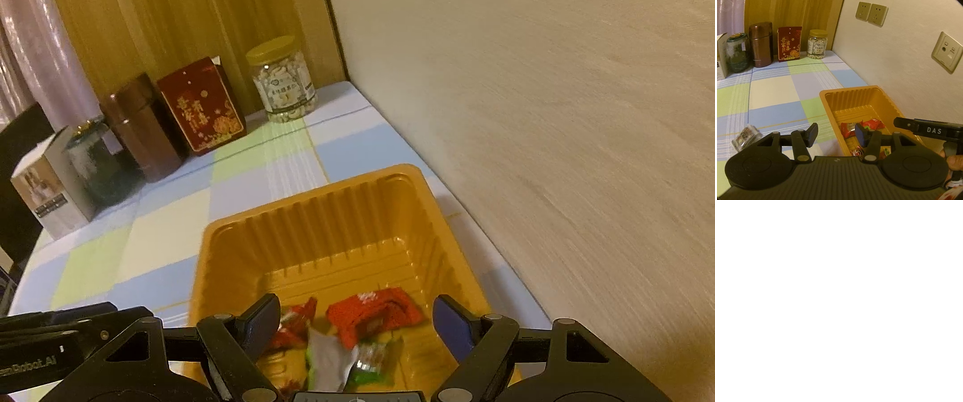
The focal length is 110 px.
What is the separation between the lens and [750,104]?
286 millimetres

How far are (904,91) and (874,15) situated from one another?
0.31 metres

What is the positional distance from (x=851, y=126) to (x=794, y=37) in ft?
1.41

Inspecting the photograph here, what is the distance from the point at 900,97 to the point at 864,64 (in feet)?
0.70

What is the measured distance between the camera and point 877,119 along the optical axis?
31.7 centimetres

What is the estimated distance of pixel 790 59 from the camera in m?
0.49

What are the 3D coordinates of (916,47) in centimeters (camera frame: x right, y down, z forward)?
(24.3, -15.1, 26.4)

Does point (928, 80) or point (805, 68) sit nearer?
point (928, 80)

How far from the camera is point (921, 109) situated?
291mm

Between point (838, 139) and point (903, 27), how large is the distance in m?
0.38

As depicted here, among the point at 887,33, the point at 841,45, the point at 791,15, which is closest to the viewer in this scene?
the point at 887,33

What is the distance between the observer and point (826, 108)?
260 millimetres

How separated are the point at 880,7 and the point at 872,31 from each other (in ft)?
0.37

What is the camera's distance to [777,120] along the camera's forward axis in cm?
27.7

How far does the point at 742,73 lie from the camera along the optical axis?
37.2cm

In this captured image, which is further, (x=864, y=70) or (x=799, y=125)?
(x=864, y=70)

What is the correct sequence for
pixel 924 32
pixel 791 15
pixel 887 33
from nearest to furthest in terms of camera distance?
pixel 924 32 → pixel 887 33 → pixel 791 15

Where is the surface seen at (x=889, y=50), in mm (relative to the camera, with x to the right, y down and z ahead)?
(189, -167, 354)

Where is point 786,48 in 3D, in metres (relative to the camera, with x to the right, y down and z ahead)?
(-0.222, -0.218, 0.446)

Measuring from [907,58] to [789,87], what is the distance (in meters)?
0.41

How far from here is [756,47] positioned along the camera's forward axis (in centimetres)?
36.0

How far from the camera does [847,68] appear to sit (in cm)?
55.5

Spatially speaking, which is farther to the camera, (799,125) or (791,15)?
(791,15)
